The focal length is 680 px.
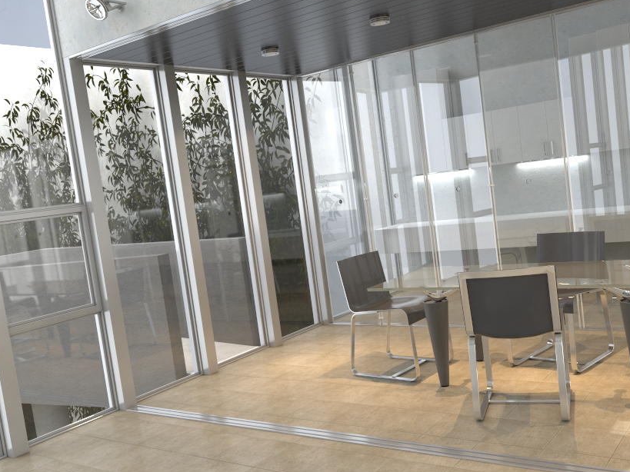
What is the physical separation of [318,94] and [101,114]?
2505 mm

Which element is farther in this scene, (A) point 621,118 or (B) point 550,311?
(A) point 621,118

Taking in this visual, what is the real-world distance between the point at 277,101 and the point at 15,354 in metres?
3.70

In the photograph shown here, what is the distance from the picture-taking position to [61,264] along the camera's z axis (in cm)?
503

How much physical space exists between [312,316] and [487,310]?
11.9 feet

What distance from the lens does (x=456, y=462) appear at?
140 inches

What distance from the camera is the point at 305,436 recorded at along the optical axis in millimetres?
4211

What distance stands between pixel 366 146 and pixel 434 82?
933mm

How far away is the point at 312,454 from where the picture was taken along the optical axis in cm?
391

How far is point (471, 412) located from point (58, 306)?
3.00 m

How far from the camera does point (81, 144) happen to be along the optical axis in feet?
16.8

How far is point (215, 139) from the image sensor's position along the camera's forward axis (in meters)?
6.38

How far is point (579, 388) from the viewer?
4.41 m

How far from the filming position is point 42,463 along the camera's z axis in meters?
4.35

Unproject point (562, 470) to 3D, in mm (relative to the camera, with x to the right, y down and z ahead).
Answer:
(1204, 1142, 3280)

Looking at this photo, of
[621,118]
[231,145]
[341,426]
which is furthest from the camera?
[231,145]

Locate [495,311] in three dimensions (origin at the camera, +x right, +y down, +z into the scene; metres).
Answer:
(1.05, 0.44, 3.95)

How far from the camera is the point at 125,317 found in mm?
5444

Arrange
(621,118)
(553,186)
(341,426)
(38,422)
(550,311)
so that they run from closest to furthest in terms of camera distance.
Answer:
(550,311) < (341,426) < (38,422) < (621,118) < (553,186)

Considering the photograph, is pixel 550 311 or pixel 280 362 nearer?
pixel 550 311

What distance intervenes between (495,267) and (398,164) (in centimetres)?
190

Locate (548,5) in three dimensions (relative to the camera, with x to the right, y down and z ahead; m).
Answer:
(1.84, -1.82, 5.38)

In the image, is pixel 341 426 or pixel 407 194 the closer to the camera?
pixel 341 426
